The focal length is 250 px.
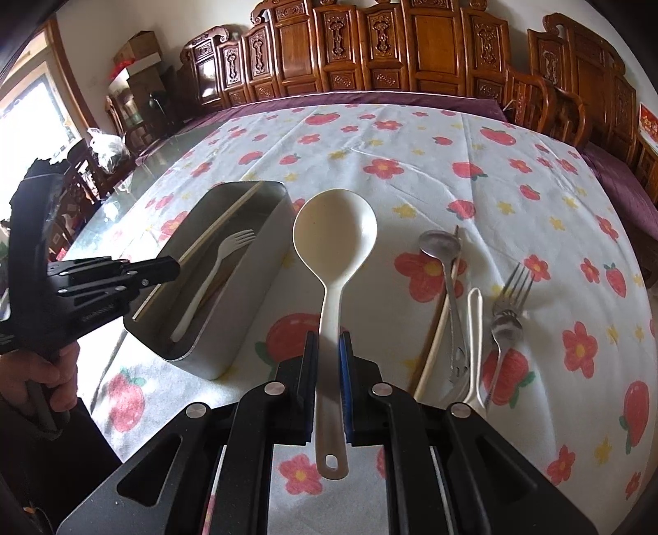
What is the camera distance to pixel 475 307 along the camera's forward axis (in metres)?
0.192

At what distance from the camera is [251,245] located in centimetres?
20.5

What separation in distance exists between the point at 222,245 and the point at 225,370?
133 mm

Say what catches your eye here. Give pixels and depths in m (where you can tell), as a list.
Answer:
- chopstick (215, 224)
- metal spoon (442, 247): 0.232 m
- metal fork (508, 305): 0.184 m
- white utensil (475, 329): 0.181 m
- large cream spoon (334, 235): 0.163 m
- tray (247, 305): 0.214 m

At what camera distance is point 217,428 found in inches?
2.58

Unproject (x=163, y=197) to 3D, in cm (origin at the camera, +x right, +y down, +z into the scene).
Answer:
(-35.2, -17.2, 43.9)

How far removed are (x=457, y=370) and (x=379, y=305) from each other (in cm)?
8.7

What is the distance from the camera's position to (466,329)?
184mm

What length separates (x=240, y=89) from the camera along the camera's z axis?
1.179m

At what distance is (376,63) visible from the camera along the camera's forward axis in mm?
851

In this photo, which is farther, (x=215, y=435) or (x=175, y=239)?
(x=175, y=239)

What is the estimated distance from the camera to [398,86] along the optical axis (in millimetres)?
898

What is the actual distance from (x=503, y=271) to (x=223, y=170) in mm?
483

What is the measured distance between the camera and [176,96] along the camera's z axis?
131.1 cm

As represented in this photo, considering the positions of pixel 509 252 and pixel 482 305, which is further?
pixel 509 252

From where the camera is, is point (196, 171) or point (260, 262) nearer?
point (260, 262)

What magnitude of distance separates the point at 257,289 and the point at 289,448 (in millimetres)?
140

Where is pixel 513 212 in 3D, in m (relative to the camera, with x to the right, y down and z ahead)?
(0.231, -0.081, 0.245)
